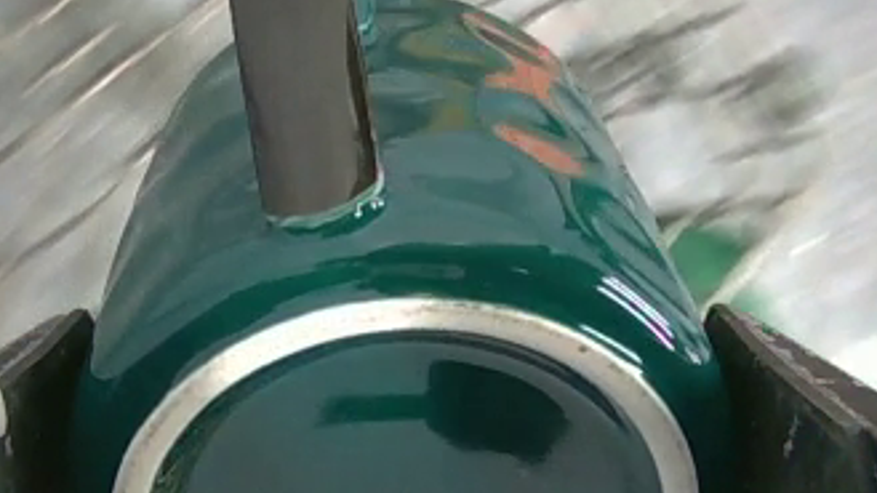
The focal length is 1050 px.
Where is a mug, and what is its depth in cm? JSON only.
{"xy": [401, 470], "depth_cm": 11.7}
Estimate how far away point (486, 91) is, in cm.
14.6
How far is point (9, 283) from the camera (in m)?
0.343
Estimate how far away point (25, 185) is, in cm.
34.8
